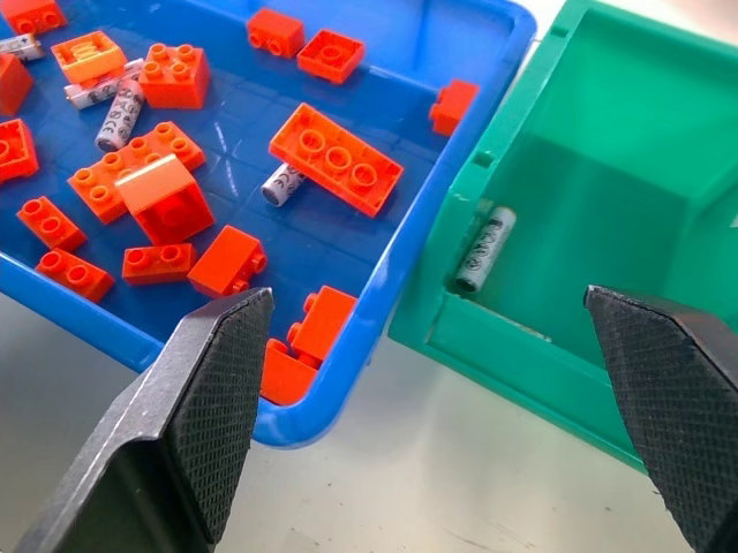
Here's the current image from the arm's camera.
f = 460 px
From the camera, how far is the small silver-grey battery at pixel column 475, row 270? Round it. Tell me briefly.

Approximately 0.21 m.

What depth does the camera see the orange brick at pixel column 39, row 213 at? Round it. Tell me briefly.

That's 0.22 m.

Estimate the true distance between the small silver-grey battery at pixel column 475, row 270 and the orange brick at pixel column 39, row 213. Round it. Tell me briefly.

Roughly 0.21 m in a straight line.

